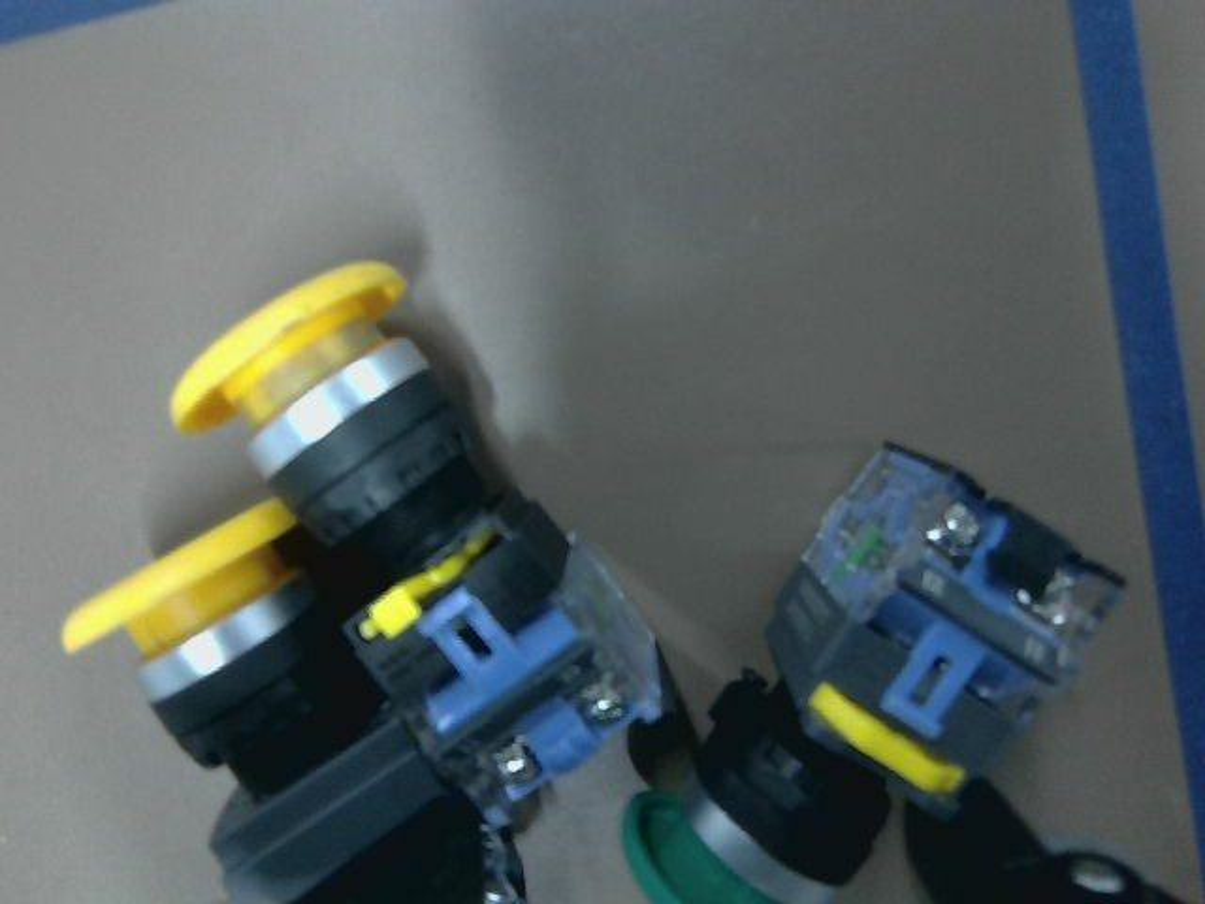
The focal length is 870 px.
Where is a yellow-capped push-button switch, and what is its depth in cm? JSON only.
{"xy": [219, 573], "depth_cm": 13.7}
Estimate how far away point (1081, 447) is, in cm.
15.7
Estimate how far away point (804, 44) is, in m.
0.150
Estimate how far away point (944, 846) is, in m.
0.131
